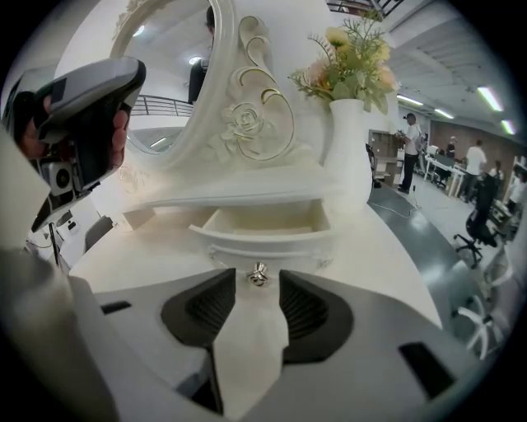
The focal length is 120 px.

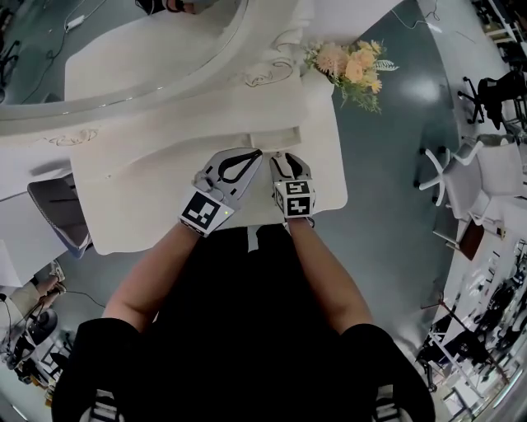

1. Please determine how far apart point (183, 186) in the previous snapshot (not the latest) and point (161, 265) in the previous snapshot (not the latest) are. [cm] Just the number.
20.1
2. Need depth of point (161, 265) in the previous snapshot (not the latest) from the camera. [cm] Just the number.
18.9
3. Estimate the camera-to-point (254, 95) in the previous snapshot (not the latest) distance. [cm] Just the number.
17.8
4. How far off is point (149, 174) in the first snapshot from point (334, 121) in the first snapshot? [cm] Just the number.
50.9
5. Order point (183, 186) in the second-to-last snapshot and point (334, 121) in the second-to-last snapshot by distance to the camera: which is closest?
point (334, 121) in the second-to-last snapshot
